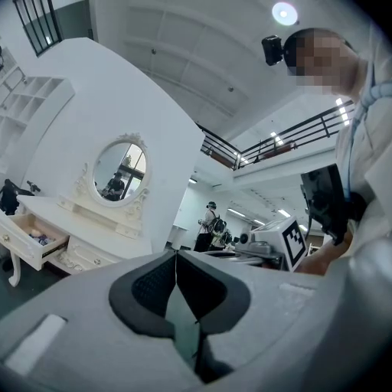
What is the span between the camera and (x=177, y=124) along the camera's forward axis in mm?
1144

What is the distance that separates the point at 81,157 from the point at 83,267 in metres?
0.916

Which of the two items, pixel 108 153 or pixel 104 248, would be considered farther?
pixel 108 153

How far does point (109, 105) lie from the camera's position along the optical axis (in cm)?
79.7

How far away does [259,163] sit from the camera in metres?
2.748

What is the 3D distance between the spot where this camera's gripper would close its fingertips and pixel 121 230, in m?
0.853

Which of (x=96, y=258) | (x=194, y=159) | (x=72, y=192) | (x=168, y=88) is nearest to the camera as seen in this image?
(x=96, y=258)

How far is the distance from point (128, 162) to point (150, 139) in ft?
1.034

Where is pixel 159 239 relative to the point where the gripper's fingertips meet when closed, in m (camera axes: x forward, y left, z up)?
(0.893, 0.321, -0.357)

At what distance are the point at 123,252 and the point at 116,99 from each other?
1.460m

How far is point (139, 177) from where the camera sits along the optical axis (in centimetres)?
95.3

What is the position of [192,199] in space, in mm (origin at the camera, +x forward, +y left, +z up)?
(4264, 124, -127)

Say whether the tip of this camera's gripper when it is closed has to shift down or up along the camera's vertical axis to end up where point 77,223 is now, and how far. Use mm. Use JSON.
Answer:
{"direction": "down", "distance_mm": 137}

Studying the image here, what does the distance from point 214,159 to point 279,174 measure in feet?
6.927

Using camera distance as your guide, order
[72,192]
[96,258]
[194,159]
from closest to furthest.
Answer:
[96,258] < [72,192] < [194,159]

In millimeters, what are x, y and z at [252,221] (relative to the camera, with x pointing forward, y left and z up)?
(5674, -2920, -1260)

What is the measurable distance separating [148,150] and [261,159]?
3.460 meters

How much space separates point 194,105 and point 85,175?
5.037m

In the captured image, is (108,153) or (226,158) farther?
(226,158)

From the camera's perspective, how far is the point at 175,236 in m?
3.637

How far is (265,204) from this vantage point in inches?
168.28

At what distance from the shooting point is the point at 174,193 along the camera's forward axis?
1.103 meters

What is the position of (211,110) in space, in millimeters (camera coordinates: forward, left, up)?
(4281, -771, 3616)

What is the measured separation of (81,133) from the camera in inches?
27.50

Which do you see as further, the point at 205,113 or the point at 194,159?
the point at 205,113

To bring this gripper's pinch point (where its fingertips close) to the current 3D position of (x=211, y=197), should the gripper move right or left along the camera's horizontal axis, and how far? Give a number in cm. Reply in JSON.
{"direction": "right", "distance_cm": 63.9}

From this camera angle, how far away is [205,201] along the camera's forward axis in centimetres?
451.8
